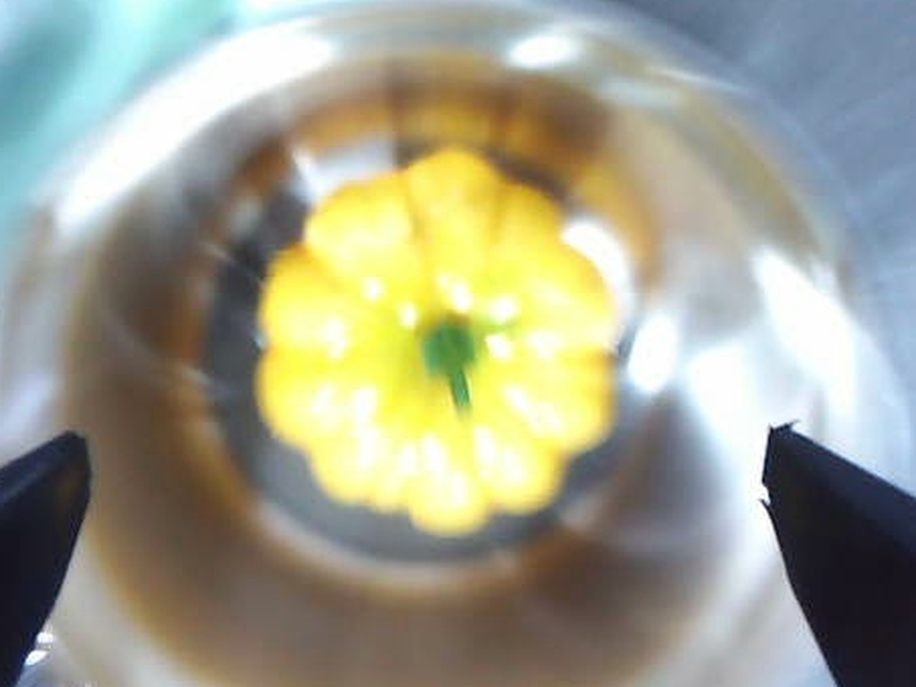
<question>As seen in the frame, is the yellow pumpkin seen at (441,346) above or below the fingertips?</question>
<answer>In the frame, the yellow pumpkin seen at (441,346) is above the fingertips.</answer>
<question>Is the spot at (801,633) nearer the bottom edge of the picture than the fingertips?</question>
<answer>Yes.</answer>
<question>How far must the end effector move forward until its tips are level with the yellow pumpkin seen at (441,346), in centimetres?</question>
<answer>6.4 centimetres along the approach axis.</answer>
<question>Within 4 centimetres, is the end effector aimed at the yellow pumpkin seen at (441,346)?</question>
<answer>yes</answer>
